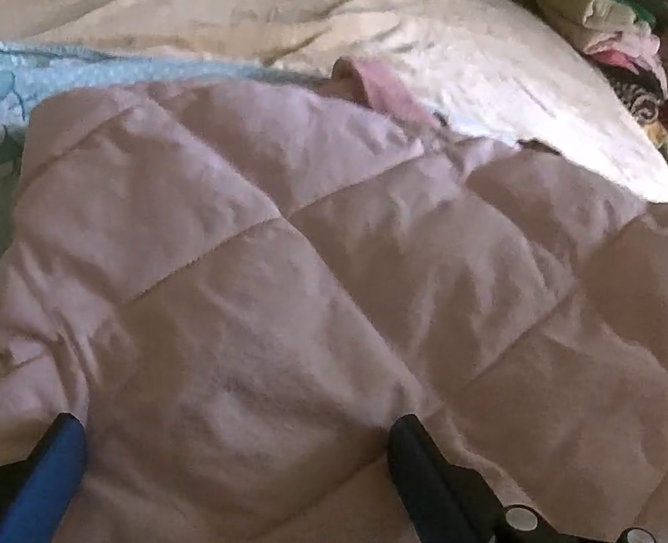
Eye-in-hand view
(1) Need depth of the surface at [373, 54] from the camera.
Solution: About 0.439m from the camera.
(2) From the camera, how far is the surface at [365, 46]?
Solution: Around 0.447m.
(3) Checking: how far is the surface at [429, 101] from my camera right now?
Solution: I'd estimate 0.410m.
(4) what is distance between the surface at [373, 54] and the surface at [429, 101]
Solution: My estimate is 0.083m.
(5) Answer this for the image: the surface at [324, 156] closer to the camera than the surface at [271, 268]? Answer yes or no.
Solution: no
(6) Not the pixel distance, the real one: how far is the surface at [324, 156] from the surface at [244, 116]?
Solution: Somewhere around 0.032m.
